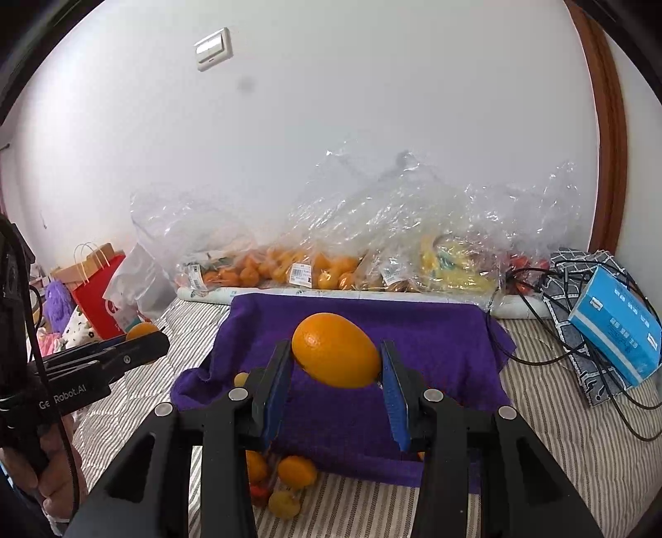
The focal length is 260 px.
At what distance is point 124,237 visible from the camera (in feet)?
2.116

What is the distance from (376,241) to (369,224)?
3.1 centimetres

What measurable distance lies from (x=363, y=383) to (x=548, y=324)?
1.111 ft

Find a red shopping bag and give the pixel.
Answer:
[99, 298]

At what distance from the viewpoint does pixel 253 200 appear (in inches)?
19.36

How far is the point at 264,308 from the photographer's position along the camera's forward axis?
14.80 inches

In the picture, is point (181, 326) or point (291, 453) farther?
point (181, 326)

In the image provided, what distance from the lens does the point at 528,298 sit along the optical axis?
277mm

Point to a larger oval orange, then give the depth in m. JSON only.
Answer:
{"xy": [336, 356], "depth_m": 0.102}

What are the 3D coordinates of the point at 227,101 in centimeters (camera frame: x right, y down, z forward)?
(-21.6, -35.9, 37.9)

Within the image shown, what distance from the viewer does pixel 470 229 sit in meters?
0.333

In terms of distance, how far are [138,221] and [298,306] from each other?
0.973 ft

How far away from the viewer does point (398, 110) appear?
34.6cm

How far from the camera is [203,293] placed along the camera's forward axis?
447 millimetres

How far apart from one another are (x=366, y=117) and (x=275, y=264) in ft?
1.050

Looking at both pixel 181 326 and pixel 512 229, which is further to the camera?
pixel 181 326

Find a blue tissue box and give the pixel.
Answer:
(617, 327)

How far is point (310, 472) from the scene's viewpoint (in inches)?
6.76

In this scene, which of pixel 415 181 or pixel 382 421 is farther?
pixel 415 181

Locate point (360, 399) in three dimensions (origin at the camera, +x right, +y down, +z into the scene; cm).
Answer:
(2.6, 12.4, 24.8)
